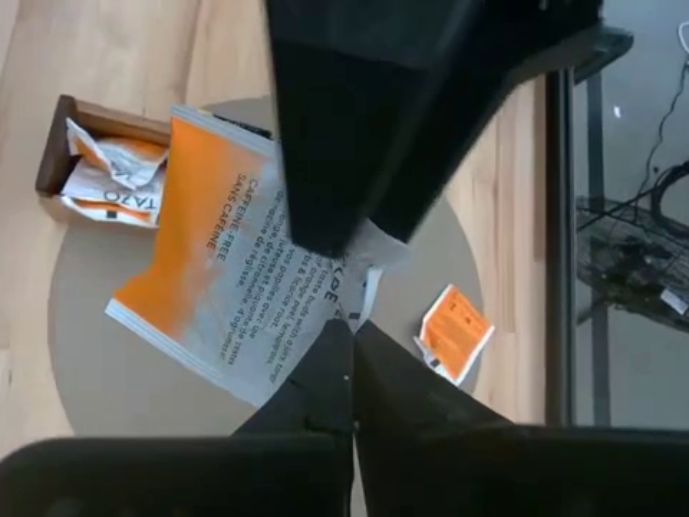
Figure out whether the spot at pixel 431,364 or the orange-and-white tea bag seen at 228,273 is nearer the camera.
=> The orange-and-white tea bag seen at 228,273.
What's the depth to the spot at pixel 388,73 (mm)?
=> ~73 millimetres.
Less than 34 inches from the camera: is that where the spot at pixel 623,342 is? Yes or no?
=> No.
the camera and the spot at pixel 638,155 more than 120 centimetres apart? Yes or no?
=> Yes.
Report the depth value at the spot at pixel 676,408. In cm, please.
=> ~174.4 centimetres.
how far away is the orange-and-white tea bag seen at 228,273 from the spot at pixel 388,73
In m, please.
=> ~0.062 metres.
